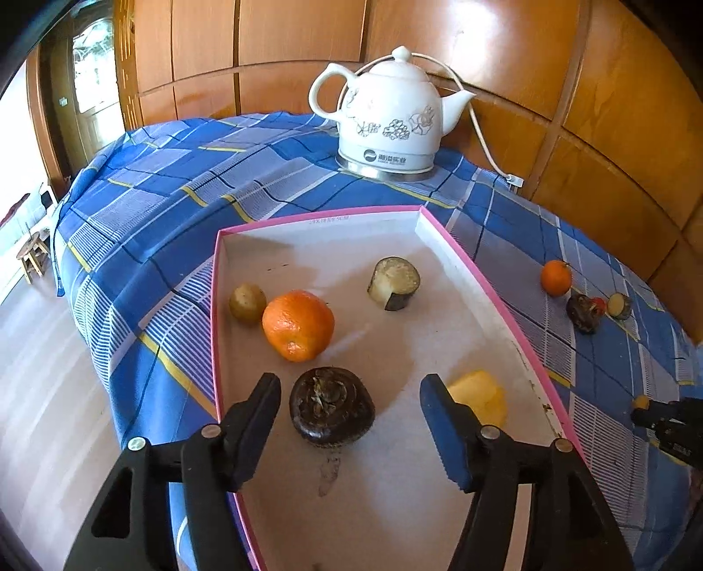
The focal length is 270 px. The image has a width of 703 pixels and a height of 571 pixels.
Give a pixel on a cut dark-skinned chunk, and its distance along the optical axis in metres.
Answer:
(394, 283), 0.183 metres

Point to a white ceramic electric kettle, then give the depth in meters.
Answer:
(391, 119), 0.275 meters

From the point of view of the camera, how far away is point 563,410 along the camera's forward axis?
12.5 centimetres

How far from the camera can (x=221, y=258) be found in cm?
19.1

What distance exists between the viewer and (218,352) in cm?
13.9

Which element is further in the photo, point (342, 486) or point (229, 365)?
point (229, 365)

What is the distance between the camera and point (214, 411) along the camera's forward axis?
0.136 metres

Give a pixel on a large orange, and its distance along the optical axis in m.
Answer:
(298, 325), 0.141 m

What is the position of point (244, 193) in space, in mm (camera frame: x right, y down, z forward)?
(-117, -127, 268)

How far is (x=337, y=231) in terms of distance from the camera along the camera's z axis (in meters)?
0.233

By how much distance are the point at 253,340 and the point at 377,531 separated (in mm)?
140

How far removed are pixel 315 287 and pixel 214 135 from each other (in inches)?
21.38

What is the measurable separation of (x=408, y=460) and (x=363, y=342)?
0.268 feet

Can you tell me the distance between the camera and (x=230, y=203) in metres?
0.251

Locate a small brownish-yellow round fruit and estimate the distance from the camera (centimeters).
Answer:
(247, 302), 16.5 centimeters

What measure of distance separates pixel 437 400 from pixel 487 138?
1.660ft

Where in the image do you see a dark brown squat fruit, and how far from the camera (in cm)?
(332,409), 12.5 cm

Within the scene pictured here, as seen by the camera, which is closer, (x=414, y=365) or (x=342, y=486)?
(x=342, y=486)

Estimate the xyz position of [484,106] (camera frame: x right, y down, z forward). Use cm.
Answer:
(24.3, -36.1, 34.0)

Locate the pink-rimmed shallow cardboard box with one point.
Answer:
(492, 286)

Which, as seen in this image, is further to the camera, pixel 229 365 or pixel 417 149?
pixel 417 149

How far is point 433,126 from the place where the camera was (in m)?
0.286

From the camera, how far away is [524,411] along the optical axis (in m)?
0.151
